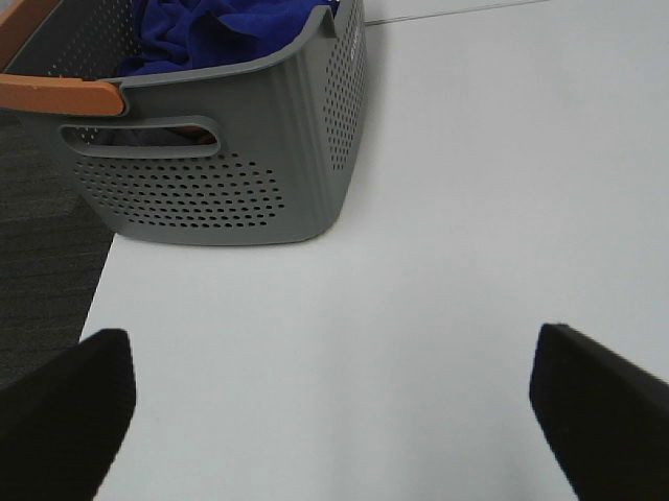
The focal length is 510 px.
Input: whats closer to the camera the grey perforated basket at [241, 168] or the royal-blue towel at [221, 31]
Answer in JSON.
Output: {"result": "grey perforated basket"}
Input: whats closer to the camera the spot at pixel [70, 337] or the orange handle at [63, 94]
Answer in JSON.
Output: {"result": "orange handle at [63, 94]"}
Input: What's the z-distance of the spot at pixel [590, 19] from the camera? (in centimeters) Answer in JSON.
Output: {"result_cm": 63.1}
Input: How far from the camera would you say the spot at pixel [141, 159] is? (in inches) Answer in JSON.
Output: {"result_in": 15.4}
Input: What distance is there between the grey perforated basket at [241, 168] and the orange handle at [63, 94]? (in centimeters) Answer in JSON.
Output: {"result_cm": 12.5}
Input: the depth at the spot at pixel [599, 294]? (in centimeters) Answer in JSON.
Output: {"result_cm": 39.8}
